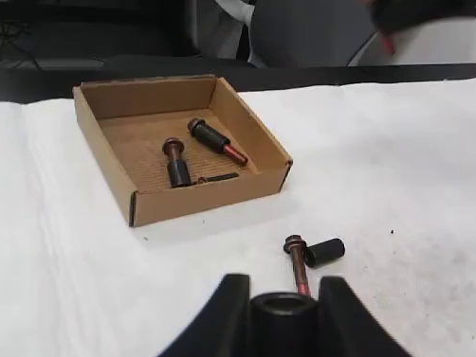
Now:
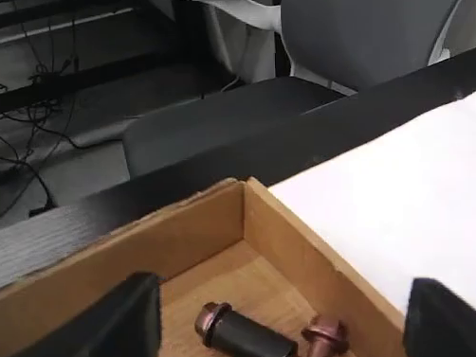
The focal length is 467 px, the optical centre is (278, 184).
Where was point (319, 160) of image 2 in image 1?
[255, 89]
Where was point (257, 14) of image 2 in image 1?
[234, 7]
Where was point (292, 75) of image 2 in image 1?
[249, 61]
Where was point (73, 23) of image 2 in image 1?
out of view
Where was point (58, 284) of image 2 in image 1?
[128, 89]
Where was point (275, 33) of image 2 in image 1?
[244, 26]
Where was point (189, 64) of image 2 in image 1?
[159, 30]
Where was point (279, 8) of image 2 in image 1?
[253, 7]
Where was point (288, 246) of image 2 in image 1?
[232, 108]
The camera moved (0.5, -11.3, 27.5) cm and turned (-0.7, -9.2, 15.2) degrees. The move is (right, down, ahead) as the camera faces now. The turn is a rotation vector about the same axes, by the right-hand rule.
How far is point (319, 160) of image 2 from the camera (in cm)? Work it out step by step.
In image 1: (255, 89)
Lens distortion: small
With the camera's turn undone = (255, 89) rotated by (0.7, 9.2, -15.2) degrees = (304, 83)
Parallax in y = 83 - 160 = -77 px
Pixels from centre = 83 - 184 = -101 px
Depth = (focal length * move down - pixels from centre * move ahead) / parallax = (467 * (-11.3) - (-101) * 27.5) / (-77) = (-5277.1 - (-2777.5)) / (-77) = -2499.6 / (-77) = 32.5 cm
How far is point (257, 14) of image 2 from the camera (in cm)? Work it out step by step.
In image 1: (234, 7)
Lens distortion: small
With the camera's turn undone = (234, 7) rotated by (0.7, 9.2, -15.2) degrees = (263, 10)
Parallax in x = 263 - 257 = 6 px, too small to triangulate
Depth ≈ 101.5 cm
